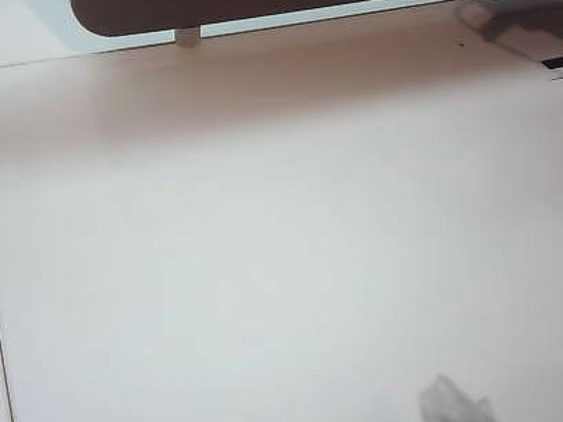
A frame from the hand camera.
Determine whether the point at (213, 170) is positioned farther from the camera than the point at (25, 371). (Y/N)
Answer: Y
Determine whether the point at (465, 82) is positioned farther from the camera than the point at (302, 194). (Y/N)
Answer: Y
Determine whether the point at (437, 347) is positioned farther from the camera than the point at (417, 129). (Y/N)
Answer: N
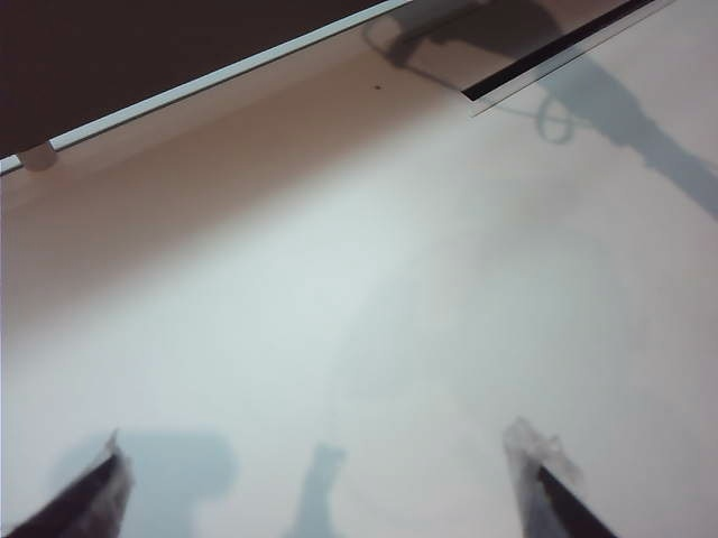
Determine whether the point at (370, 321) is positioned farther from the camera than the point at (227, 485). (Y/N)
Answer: Y
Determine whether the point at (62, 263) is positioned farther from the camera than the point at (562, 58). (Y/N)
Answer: N
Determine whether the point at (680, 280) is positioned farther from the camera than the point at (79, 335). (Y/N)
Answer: Y
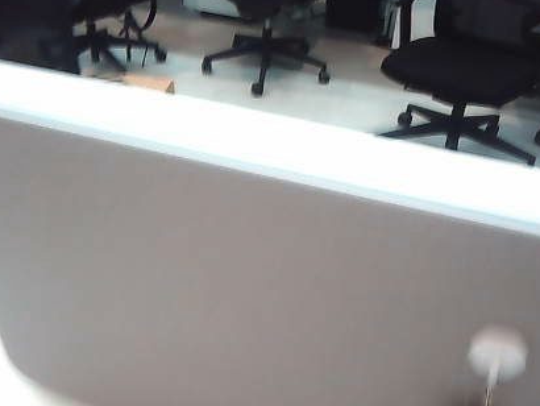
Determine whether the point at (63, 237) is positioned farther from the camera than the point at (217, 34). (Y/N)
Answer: N
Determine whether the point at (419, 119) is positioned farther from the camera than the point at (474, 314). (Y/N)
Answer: Y
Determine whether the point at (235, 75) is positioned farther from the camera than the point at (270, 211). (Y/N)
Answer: Y
